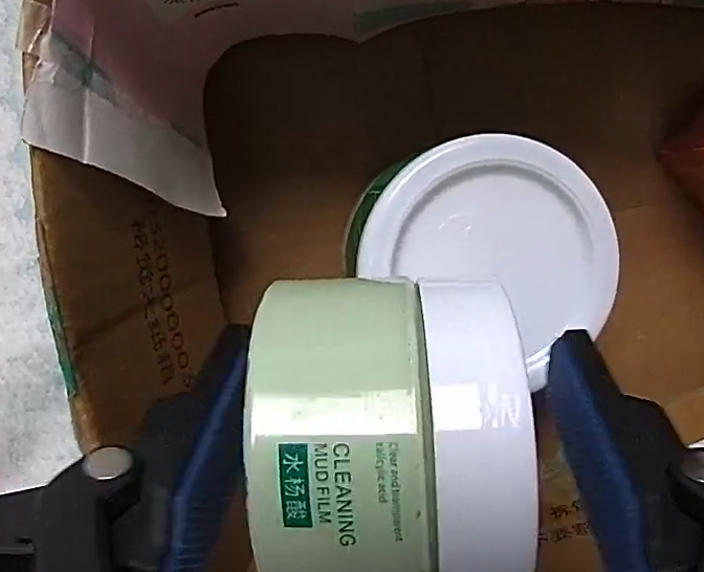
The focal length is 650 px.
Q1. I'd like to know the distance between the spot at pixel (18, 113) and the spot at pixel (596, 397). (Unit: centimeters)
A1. 20.6 centimeters

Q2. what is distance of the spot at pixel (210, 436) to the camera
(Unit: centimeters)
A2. 9.1 centimeters

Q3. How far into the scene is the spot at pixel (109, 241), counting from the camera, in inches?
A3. 5.2 inches

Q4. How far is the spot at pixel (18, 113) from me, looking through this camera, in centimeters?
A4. 20.3 centimeters

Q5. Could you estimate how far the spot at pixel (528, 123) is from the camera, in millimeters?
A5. 199 millimeters

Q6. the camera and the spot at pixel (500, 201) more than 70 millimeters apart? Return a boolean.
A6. True

